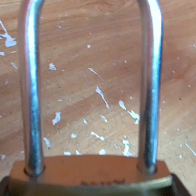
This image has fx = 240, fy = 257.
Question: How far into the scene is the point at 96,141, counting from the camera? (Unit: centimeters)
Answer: 22.4 cm.

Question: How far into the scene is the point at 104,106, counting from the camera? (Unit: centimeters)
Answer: 23.9 cm.

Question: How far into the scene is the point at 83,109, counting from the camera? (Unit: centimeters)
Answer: 22.7 cm.

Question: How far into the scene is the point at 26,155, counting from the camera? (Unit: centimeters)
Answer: 8.5 cm.

